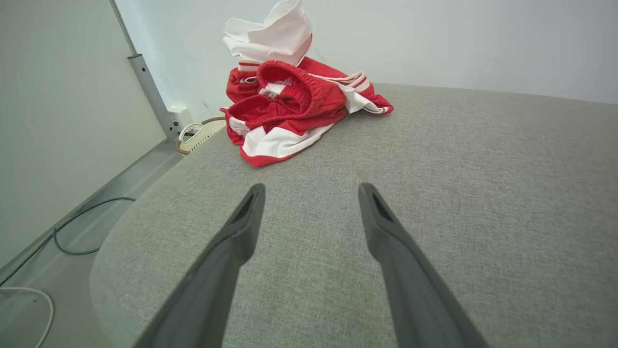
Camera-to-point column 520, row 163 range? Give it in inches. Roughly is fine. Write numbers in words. eight inches
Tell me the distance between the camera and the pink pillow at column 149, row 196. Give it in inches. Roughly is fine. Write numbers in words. not in the image
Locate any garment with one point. column 289, row 107
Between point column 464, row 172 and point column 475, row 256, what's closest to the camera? point column 475, row 256
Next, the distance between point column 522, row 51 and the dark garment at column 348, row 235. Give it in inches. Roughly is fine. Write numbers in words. not visible
